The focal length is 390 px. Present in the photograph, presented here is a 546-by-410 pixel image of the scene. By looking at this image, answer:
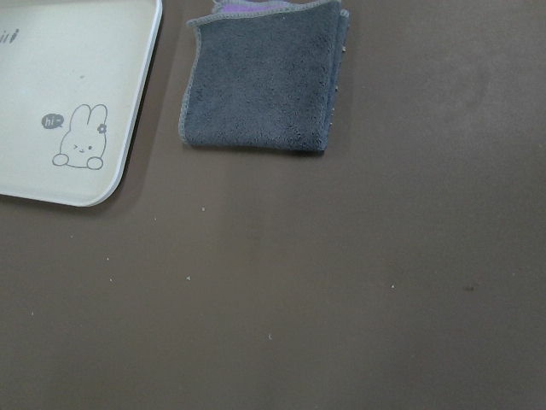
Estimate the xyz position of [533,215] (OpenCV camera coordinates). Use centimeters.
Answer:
(16.2, 0.7, 24.6)

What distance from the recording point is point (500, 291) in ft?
0.80

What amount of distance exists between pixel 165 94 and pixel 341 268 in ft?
0.72

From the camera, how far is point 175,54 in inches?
14.28

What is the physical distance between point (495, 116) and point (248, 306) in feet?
0.71

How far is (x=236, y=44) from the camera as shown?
0.33m

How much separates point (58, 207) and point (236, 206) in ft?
0.59

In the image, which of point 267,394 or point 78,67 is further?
point 78,67

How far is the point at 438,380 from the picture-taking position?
0.24 meters

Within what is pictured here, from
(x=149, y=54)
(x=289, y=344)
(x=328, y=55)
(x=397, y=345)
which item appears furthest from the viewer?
(x=149, y=54)

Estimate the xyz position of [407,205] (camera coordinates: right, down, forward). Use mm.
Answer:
(91, 1, 271)

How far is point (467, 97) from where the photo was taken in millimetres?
274

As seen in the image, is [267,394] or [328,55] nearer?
[267,394]

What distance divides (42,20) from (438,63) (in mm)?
410

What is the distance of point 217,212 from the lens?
314 mm

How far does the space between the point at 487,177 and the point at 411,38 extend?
0.12 m

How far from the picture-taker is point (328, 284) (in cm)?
27.6

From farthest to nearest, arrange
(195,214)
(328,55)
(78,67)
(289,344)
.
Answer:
(78,67) → (195,214) → (328,55) → (289,344)

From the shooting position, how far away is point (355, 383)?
0.26 metres

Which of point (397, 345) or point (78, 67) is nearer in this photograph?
point (397, 345)

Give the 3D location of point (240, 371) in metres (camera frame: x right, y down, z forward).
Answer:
(-0.024, 0.120, 0.281)

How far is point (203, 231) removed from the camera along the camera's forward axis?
0.31 m

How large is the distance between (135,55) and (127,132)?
0.08m
